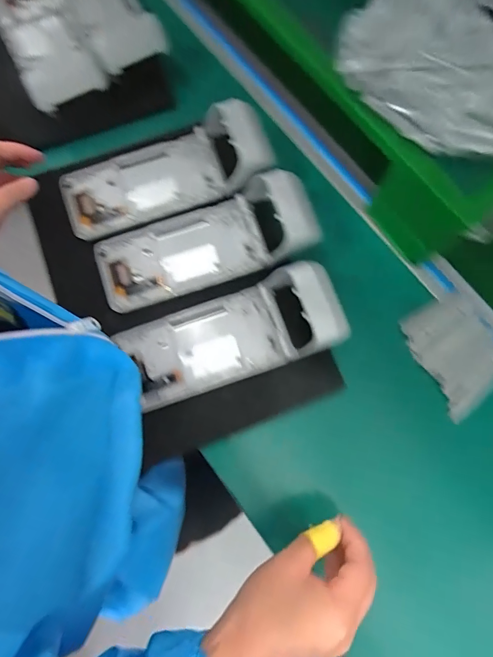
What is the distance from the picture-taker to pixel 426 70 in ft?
0.945

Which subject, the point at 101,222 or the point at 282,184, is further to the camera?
the point at 101,222

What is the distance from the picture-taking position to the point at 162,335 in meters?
0.384

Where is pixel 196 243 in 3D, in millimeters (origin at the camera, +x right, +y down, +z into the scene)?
(-54, -92, 406)

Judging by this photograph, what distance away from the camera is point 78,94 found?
1.386ft

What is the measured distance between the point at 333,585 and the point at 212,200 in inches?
14.43

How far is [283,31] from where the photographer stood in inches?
13.62

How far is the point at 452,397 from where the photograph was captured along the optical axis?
0.384m

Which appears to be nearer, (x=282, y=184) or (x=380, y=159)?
(x=282, y=184)

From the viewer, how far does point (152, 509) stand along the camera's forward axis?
377mm

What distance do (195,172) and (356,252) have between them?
200mm

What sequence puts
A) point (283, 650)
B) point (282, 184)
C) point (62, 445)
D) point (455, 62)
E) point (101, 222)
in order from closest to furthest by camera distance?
point (62, 445) < point (283, 650) < point (455, 62) < point (282, 184) < point (101, 222)

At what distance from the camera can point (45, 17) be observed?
1.570 feet

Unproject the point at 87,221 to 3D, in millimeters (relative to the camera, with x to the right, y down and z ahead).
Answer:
(-174, -117, 412)

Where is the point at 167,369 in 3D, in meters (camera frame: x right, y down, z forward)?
(-0.078, 0.041, 0.376)

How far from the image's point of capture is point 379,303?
1.337 ft

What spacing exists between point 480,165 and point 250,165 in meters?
0.207

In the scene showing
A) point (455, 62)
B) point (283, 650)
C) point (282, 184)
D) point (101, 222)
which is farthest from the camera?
point (101, 222)

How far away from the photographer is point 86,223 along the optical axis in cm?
41.1

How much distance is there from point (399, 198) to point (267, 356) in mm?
204

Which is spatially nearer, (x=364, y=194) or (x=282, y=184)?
(x=282, y=184)

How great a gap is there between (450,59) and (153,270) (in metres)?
0.310

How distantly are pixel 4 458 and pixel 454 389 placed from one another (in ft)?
1.266
